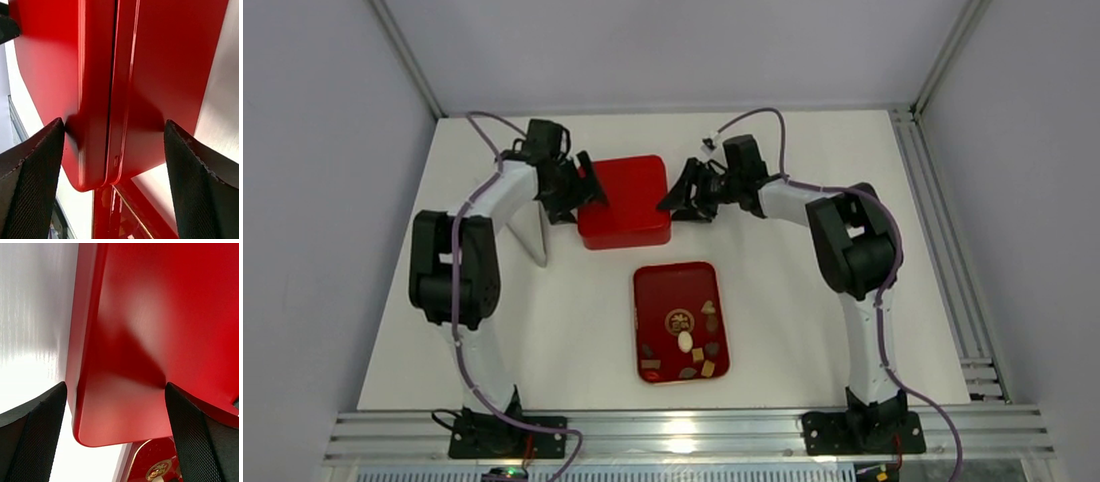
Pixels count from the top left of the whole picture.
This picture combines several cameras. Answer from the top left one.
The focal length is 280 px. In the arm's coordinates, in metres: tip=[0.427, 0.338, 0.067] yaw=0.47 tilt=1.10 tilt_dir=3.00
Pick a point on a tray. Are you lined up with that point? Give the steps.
Tray: pixel (125, 230)
Where the gripper would land if lowered vertically: (113, 125)
Gap right in the image ≈ -0.068 m (measured parallel to the ground, though from here the point appears right of the landing spot)
Gap up in the image ≈ -0.157 m
Image right, in the arm's axes = (cos(yaw), sin(yaw)) = (cos(0.47), sin(0.47)) = (0.892, 0.453)
Image up, in the arm's axes = (-sin(yaw), cos(yaw)) = (-0.453, 0.892)
Move = gap right · image right + gap up · image up = -0.068 · (0.892, 0.453) + (-0.157) · (-0.453, 0.892) = (0.010, -0.171) m
Goal = tip + move = (0.427, 0.338) + (0.010, -0.171) = (0.437, 0.167) m
Length of the move = √(0.010² + (-0.171)²) = 0.171 m
Lined up (within 0.02 m)? 0.171 ≥ 0.02, so no
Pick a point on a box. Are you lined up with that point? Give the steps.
Box: pixel (100, 100)
Where the gripper would land if lowered vertically: (113, 125)
Gap right in the image ≈ 0.017 m (measured parallel to the ground, though from here the point appears left of the landing spot)
Gap up in the image ≈ 0.024 m
Image right, in the arm's axes = (cos(yaw), sin(yaw)) = (cos(0.47), sin(0.47)) = (0.892, 0.453)
Image up, in the arm's axes = (-sin(yaw), cos(yaw)) = (-0.453, 0.892)
Move = gap right · image right + gap up · image up = 0.017 · (0.892, 0.453) + 0.024 · (-0.453, 0.892) = (0.004, 0.029) m
Goal = tip + move = (0.427, 0.338) + (0.004, 0.029) = (0.431, 0.367) m
Length of the move = √(0.004² + 0.029²) = 0.029 m
Lined up (within 0.02 m)? 0.029 ≥ 0.02, so no
